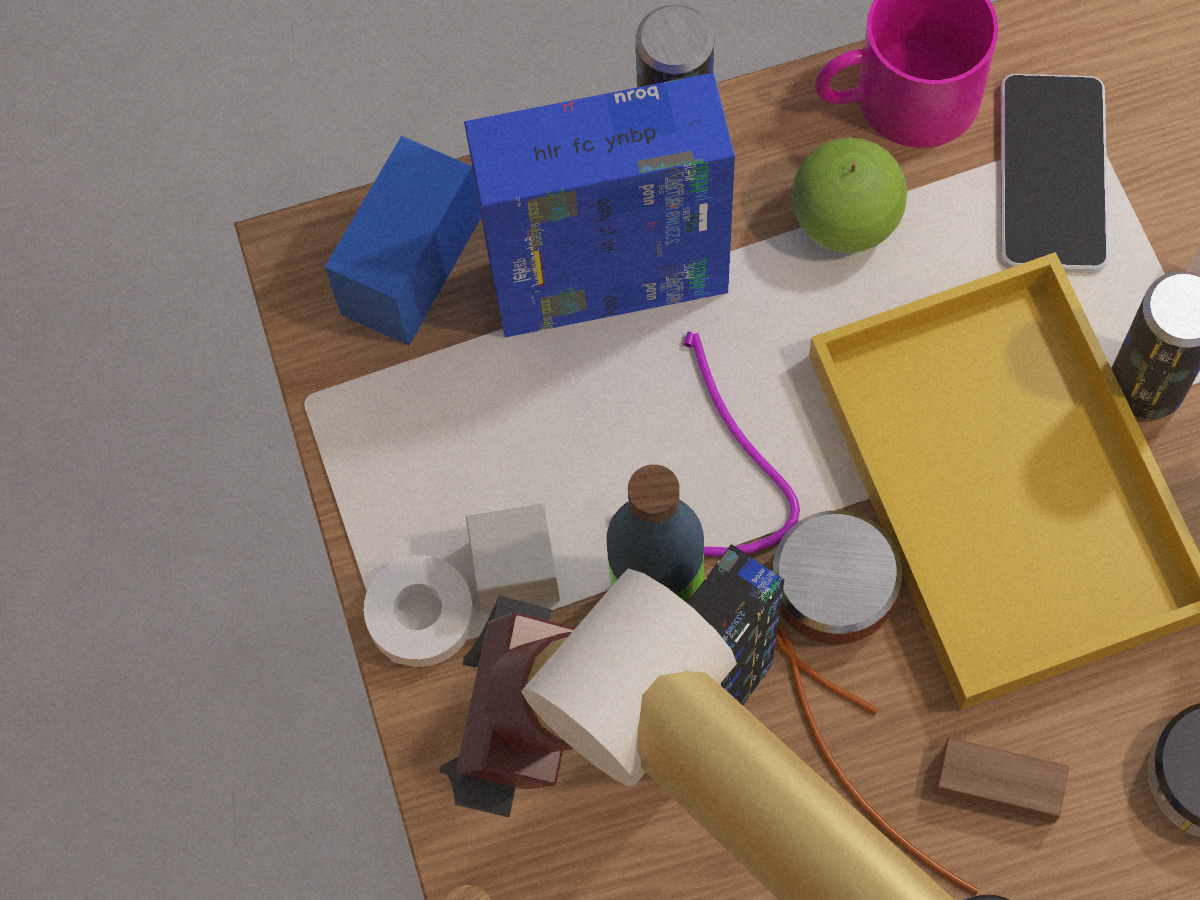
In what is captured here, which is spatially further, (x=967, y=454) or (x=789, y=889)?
(x=967, y=454)

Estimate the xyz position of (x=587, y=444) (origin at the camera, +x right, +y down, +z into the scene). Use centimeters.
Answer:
(-0.9, -0.4, 159.2)

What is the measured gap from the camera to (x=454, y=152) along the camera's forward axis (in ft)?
8.67

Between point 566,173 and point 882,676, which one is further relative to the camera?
point 882,676

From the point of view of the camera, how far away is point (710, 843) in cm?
149.5

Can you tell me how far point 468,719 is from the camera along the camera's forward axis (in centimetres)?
129.3

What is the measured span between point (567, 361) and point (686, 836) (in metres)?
0.34

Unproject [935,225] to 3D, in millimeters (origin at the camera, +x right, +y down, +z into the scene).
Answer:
(238, -159, 1641)

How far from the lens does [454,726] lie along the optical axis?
5.013ft

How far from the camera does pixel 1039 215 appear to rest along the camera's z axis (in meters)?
1.63

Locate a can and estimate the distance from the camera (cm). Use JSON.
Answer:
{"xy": [1162, 347], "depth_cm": 147.4}

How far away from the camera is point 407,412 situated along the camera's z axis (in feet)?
5.26

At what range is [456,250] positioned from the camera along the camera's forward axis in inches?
64.33

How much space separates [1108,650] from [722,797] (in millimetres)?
511

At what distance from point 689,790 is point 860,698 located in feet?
1.47

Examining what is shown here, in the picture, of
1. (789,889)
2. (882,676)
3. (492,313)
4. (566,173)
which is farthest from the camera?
(492,313)

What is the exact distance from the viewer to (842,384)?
156.6 centimetres

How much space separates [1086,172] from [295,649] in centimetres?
111.7
